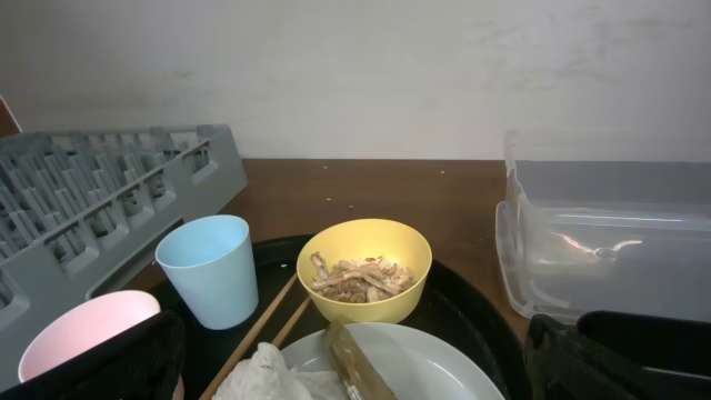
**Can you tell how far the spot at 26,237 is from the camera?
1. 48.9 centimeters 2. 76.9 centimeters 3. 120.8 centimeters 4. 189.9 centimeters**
1. 48.9 centimeters

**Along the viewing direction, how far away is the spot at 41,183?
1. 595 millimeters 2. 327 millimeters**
1. 595 millimeters

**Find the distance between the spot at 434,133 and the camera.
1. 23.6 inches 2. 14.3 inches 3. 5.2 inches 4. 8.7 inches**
1. 23.6 inches

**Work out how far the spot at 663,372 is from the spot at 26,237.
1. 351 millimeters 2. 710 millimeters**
2. 710 millimeters

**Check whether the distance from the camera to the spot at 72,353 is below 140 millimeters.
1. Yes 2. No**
2. No

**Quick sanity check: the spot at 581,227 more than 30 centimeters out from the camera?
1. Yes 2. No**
2. No

